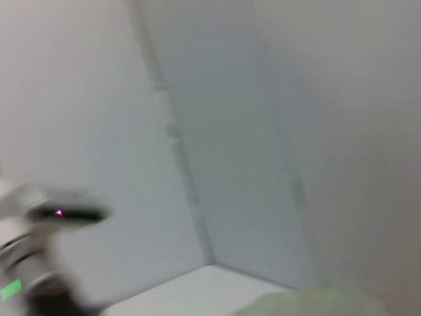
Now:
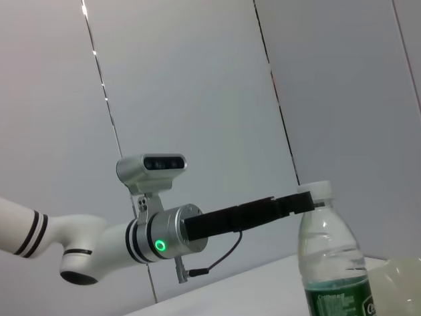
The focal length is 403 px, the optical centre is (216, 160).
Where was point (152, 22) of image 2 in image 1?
[24, 36]
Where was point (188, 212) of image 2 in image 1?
[39, 277]
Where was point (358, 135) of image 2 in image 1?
[233, 167]
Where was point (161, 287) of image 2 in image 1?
out of view
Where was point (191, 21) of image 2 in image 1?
[70, 36]
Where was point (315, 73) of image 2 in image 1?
[197, 102]
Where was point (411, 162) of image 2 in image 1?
[276, 199]
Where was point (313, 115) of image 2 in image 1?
[196, 141]
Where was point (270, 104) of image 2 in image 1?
[157, 125]
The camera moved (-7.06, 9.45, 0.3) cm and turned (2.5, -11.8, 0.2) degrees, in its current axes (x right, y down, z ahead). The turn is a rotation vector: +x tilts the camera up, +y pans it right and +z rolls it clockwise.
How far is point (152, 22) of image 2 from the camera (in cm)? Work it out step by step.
In image 1: (24, 36)
Lens distortion: small
With the camera's turn undone = (24, 36) rotated by (-2.5, 11.8, -0.2) degrees = (119, 64)
Shift in y = 64 − 22 = 42 px
Pixels from centre = 64 − 160 = -96 px
Depth = (focal length × move down − pixels from centre × move ahead) / shift = (403 × 9.45 − (-96) × 0.3) / 42 = (3808.35 − (-28.8)) / 42 = 3837.15 / 42 = 91.4 cm
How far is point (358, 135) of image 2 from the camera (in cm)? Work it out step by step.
In image 1: (233, 167)
Lens distortion: small
With the camera's turn undone = (233, 167) rotated by (-2.5, 11.8, -0.2) degrees = (318, 185)
Shift in y = 185 − 135 = 50 px
Pixels from centre = 185 − 160 = 25 px
Depth = (focal length × move down − pixels from centre × move ahead) / shift = (403 × 9.45 − 25 × 0.3) / 50 = (3808.35 − 7.5) / 50 = 3800.85 / 50 = 76.0 cm
